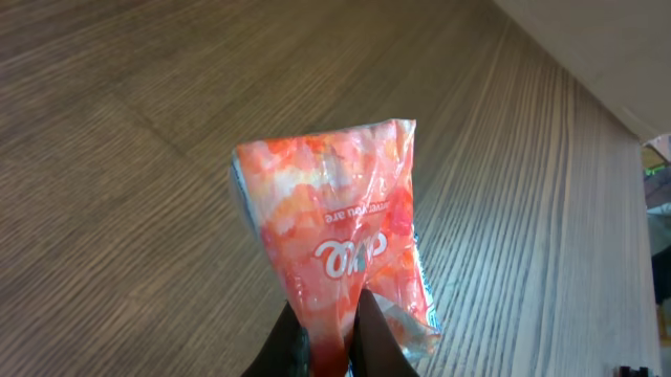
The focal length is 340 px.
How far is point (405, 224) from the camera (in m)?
0.098
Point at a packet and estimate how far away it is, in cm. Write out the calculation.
Location: (322, 189)
Opposite edges: (319, 134), (352, 336)
Apparent span = sqrt((352 - 319)**2 + (336 - 134)**2) = 205 px
Real span ~ 5.0 cm
Distance from the camera = focal length * real span / apparent span = 340 * 5.0 / 205 = 8.3 cm
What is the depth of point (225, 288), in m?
0.187
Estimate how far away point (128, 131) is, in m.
0.197
